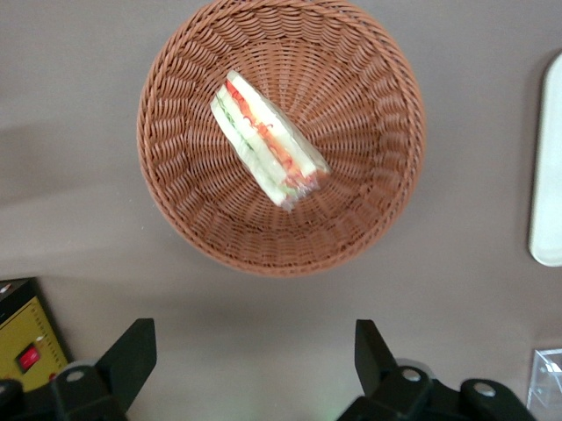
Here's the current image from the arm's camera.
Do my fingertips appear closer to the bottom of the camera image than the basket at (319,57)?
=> Yes.
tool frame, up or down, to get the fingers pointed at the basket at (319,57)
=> It's up in the gripper's frame.
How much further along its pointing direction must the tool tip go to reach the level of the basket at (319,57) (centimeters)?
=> 22.2 cm more.
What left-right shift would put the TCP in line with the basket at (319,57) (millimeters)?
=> Looks like 51 mm right.
